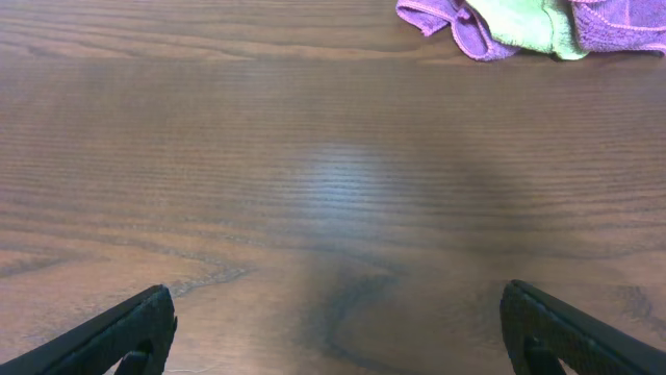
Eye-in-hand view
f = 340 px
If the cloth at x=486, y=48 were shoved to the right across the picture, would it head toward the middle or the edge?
the edge

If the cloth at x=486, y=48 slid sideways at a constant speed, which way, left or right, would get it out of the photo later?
left

